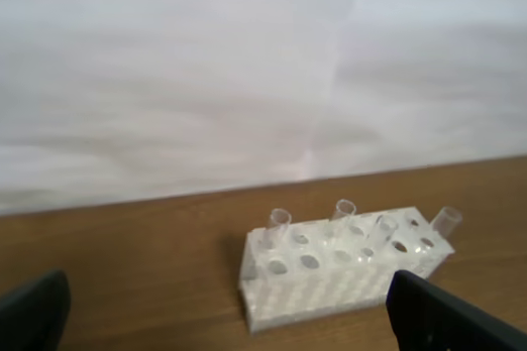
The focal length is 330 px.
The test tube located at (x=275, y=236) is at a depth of 11.3 inches.
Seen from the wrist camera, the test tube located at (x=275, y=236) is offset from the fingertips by 1.3 inches to the right.
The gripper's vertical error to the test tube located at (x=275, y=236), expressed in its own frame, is 4.1 inches down.
